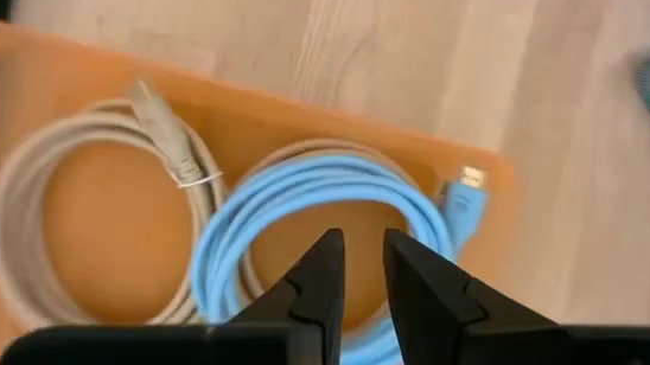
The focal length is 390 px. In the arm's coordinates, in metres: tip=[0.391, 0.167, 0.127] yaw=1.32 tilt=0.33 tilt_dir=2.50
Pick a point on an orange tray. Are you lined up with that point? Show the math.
Orange tray: pixel (24, 77)
Where the gripper would land: (327, 206)
Error right in the picture ≈ -0.160 m
Error up in the picture ≈ 0.067 m
Picture right, in the arm's axes = (cos(yaw), sin(yaw)) = (cos(1.32), sin(1.32)) = (0.248, 0.969)
Picture up, in the arm's axes = (-sin(yaw), cos(yaw)) = (-0.969, 0.248)
Move = error right × picture right + error up × picture up = -0.160 × (0.248, 0.969) + 0.067 × (-0.969, 0.248) = (-0.105, -0.138) m
New position = tip + move = (0.391, 0.167) + (-0.105, -0.138) = (0.286, 0.029) m
Distance to move = √((-0.105)² + (-0.138)²) = 0.173 m
Lined up (within 0.02 m)? 0.173 ≥ 0.02, so no
